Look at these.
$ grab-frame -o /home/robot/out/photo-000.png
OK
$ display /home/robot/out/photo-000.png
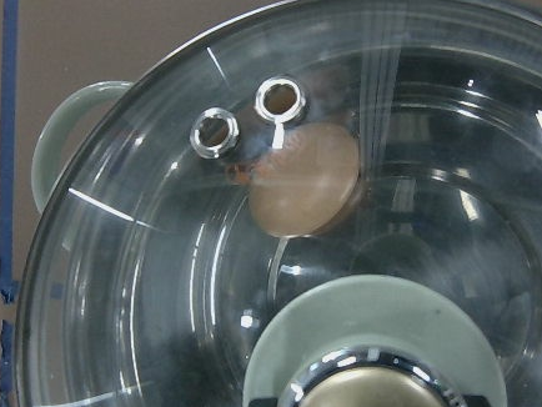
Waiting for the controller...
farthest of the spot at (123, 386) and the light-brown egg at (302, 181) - The light-brown egg at (302, 181).
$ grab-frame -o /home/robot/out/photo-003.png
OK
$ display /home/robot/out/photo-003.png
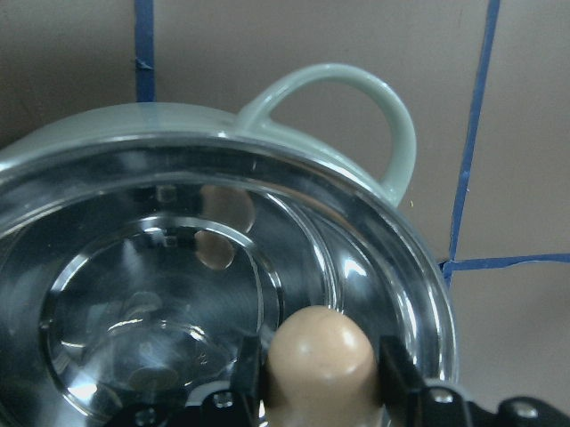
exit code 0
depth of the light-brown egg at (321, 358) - 14 cm.
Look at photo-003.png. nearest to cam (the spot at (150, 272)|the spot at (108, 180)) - The spot at (108, 180).
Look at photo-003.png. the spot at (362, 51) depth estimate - 27 cm.
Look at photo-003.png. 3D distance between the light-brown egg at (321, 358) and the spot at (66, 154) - 10 cm.
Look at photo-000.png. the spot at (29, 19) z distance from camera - 37 cm.
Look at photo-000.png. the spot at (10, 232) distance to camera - 38 cm.
